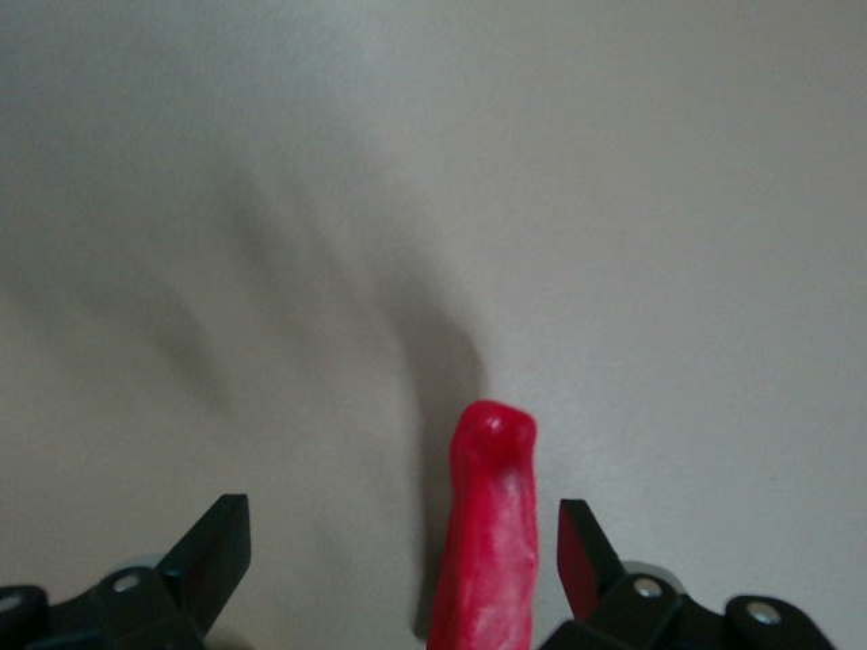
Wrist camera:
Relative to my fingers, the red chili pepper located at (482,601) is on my right.
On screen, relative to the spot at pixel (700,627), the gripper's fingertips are higher.
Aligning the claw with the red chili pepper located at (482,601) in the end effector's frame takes 26 mm to the right and 34 mm down.
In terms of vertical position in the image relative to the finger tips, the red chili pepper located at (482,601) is further down.
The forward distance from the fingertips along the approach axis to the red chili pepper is 15 mm.
